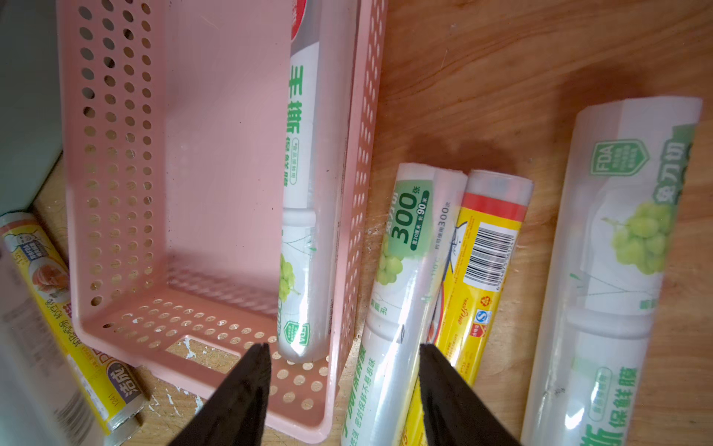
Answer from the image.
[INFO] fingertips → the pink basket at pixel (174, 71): 31.9 centimeters
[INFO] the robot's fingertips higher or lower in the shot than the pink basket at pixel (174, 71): lower
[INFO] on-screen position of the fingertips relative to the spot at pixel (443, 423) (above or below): above
